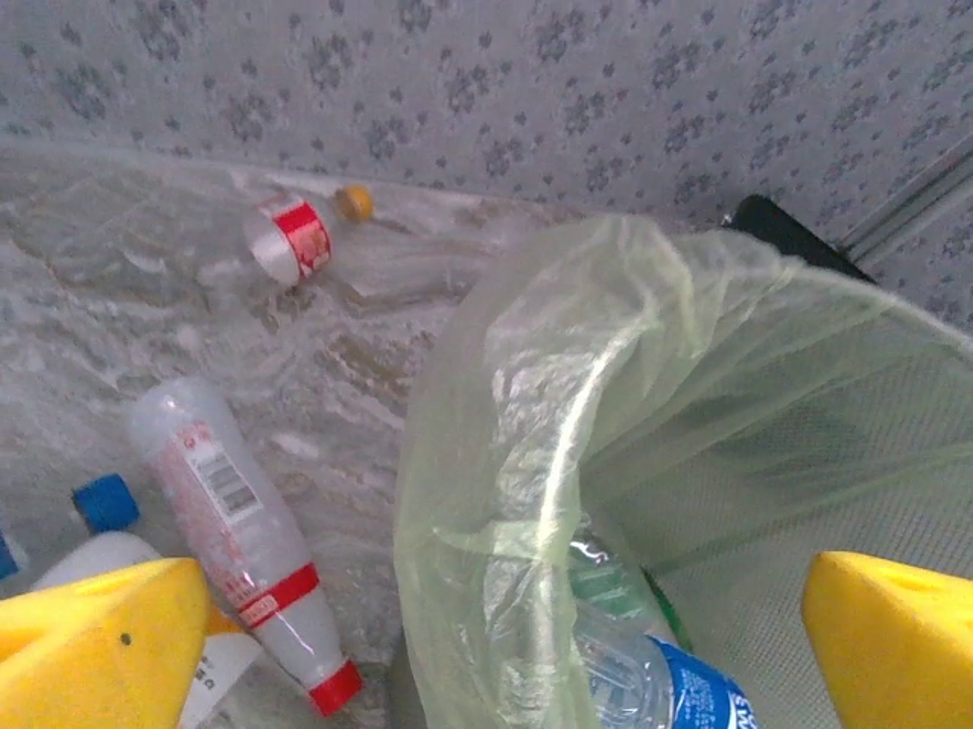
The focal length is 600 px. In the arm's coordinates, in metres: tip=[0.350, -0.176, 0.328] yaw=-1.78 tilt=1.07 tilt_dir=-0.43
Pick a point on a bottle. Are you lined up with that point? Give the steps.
Bottle: at (237, 524)
Going straight down, the gripper lands at: (419, 639)
Error right in the image: about -0.054 m
Error up in the image: about 0.083 m
Image right, in the arm's axes = (cos(yaw), sin(yaw)) = (cos(-1.78), sin(-1.78)) = (-0.208, -0.978)
Image up, in the arm's axes = (-sin(yaw), cos(yaw)) = (0.978, -0.208)
Move = error right * image right + error up * image up = -0.054 * (-0.208, -0.978) + 0.083 * (0.978, -0.208) = (0.092, 0.036) m
New position = tip + move = (0.350, -0.176) + (0.092, 0.036) = (0.442, -0.140) m
Distance to move = sqrt(0.092^2 + 0.036^2) = 0.099 m
Lined up (within 0.02 m)? 0.099 >= 0.02, so no
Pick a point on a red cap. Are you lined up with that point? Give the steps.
Red cap: at (332, 691)
Going straight down, the gripper lands at: (419, 639)
Error right in the image: about 0.011 m (measured parallel to the ground, though from here the point appears left of the landing spot)
Error up in the image: about 0.006 m (measured parallel to the ground, though from here the point appears below the landing spot)
Image right, in the arm's axes = (cos(yaw), sin(yaw)) = (cos(-1.78), sin(-1.78)) = (-0.208, -0.978)
Image up, in the arm's axes = (-sin(yaw), cos(yaw)) = (0.978, -0.208)
Move = error right * image right + error up * image up = 0.011 * (-0.208, -0.978) + 0.006 * (0.978, -0.208) = (0.004, -0.012) m
New position = tip + move = (0.350, -0.176) + (0.004, -0.012) = (0.354, -0.188) m
Distance to move = sqrt(0.004^2 + (-0.012)^2) = 0.013 m
Lined up (within 0.02 m)? 0.013 < 0.02, so yes
